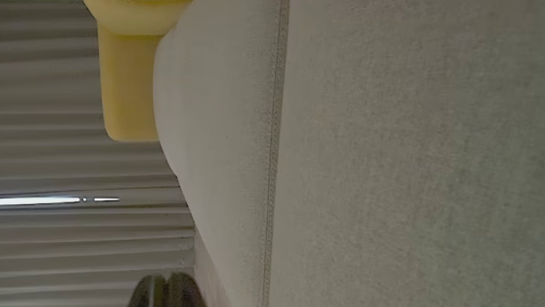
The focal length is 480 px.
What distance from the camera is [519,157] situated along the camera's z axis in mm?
160

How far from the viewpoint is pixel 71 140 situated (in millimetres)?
3475

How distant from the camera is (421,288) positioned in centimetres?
19.6

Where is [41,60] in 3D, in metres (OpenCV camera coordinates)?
(-1.641, -0.690, 3.331)

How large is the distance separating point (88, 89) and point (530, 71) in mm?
3608

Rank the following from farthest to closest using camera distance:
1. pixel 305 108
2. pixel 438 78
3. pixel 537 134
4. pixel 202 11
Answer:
pixel 202 11
pixel 305 108
pixel 438 78
pixel 537 134

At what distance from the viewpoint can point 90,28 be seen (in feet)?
11.123

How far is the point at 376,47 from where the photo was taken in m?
0.244

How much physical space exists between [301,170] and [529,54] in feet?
0.596

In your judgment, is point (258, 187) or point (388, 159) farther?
point (258, 187)

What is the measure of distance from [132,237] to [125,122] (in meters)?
1.342

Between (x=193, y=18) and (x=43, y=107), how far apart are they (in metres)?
2.769

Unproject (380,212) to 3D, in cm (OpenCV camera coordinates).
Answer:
(4.7, 2.7, 22.7)

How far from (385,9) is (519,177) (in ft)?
0.354

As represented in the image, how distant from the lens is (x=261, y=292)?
2.006ft

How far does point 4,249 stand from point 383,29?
3.963 m

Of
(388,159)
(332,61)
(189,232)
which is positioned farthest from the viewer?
(189,232)

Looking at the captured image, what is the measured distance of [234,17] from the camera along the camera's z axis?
656 millimetres

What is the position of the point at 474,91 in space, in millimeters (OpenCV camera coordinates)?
(64, -19, 180)

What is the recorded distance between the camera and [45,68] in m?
3.344

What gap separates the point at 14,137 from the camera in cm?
335.2

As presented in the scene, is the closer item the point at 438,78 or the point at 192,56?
the point at 438,78
